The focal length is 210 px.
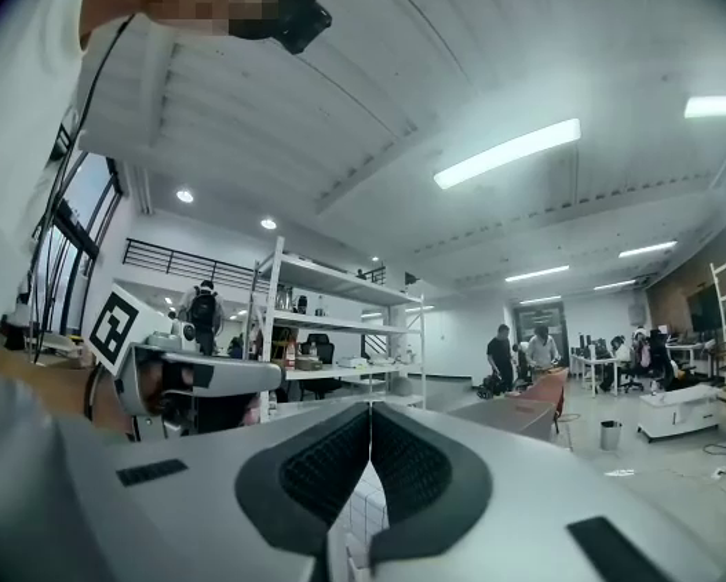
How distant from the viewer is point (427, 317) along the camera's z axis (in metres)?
6.52

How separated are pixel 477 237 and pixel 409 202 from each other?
51.91 inches

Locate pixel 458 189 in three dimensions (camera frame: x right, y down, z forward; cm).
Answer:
(110.0, -120.0, 216.9)

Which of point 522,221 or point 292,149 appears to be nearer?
point 292,149

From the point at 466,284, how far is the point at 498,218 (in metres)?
2.66

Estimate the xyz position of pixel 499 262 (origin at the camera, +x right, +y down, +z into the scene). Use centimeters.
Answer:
(294.1, -63.8, 396.4)

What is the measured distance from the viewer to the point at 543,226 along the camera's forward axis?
2.22 m

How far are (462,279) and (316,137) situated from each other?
4685 millimetres

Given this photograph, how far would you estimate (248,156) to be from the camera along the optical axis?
1.78 m

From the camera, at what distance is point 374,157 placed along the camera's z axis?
6.046ft

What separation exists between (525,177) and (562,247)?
2.38 meters

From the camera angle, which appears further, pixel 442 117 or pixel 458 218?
pixel 458 218

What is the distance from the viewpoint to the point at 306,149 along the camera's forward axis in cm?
177.4

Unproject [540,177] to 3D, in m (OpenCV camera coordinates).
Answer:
(1.952, -1.296, 1.704)

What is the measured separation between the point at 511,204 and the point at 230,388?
3179 millimetres

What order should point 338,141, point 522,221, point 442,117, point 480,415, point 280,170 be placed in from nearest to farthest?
point 480,415 → point 442,117 → point 338,141 → point 280,170 → point 522,221

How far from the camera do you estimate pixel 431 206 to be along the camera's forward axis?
251.4 centimetres

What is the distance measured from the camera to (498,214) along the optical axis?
97.87 inches

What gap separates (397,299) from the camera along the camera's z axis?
2746 mm

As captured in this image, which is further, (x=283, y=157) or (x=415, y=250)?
(x=415, y=250)

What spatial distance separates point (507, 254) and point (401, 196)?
267.8 cm

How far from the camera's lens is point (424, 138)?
4.621ft

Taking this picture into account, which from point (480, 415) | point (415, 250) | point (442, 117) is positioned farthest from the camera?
point (415, 250)
